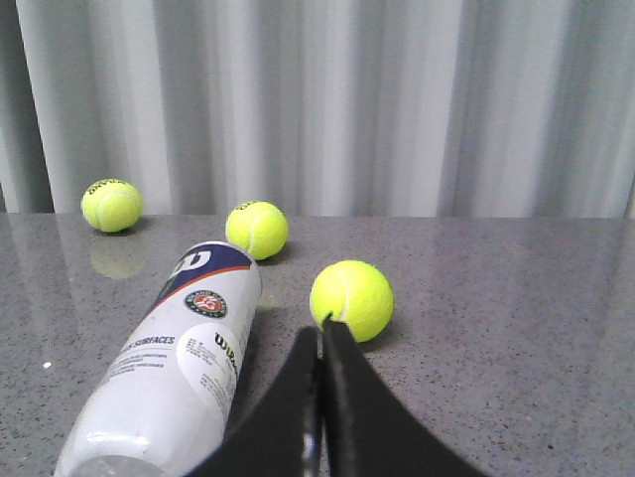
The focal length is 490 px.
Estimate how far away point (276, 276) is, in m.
0.507
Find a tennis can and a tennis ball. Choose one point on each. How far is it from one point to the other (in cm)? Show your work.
Tennis can: pixel (170, 373), depth ≈ 25.0 cm
Tennis ball: pixel (352, 299), depth ≈ 36.8 cm
Gap in the image plane ≈ 10.4 cm
Depth gap = 36.8 - 25.0 = 11.8 cm
Straight-line distance = √(gap in the image plane² + depth gap²) = √(10.4² + 11.8²) = 15.7 cm
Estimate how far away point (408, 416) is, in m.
0.075
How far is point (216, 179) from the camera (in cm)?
69.5
